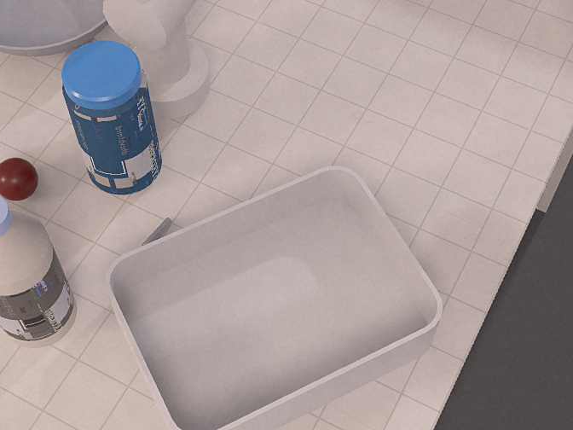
Operator: At what distance from the camera does the bin at pixel (274, 305) appear (metres)?
Robot: 0.813
Operator: In three-dimensional space, how far apart are the bottle at pixel (17, 273) and point (207, 376) (metres)?
Robot: 0.182
Operator: Depth of point (483, 93) minus depth of the bottle at pixel (17, 273) (metres)?
Robot: 0.243
Operator: If I'm looking through this camera, how far away is the jar at pixel (112, 116) (metres)?
Robot: 0.769
Operator: Straight-line distance, the bin at pixel (274, 305) to the jar at pixel (112, 116) (metres)?
Robot: 0.211
Operator: I wonder if point (167, 421) is further away from the camera than point (125, 293).
Robot: No
